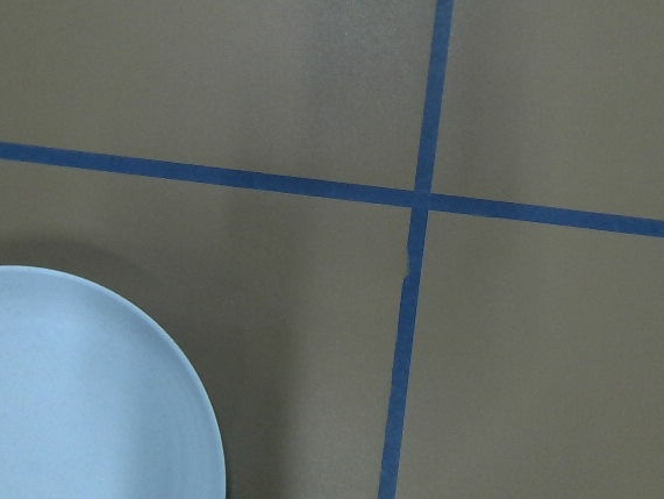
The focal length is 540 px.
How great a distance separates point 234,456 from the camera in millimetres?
312

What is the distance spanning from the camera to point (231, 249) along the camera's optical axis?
31.0cm

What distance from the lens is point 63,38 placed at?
0.309m

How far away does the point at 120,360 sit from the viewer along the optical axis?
0.302 metres

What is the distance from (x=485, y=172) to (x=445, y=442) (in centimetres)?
15.7

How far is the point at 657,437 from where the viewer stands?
0.311 meters

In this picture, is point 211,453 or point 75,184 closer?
point 211,453

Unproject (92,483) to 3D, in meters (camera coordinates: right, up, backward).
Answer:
(-0.135, -0.132, -0.307)

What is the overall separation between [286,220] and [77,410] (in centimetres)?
15.9

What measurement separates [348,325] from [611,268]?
0.511 feet

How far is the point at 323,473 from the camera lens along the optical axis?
1.019ft

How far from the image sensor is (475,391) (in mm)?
310

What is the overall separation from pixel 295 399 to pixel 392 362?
59 millimetres

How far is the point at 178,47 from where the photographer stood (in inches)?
12.16

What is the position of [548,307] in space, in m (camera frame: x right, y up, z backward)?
(0.125, -0.034, -0.310)

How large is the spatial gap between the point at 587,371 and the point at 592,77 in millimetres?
171

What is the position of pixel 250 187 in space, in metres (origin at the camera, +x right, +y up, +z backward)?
(-0.047, 0.036, -0.309)

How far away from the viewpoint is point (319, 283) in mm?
310

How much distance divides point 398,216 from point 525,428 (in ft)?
0.466
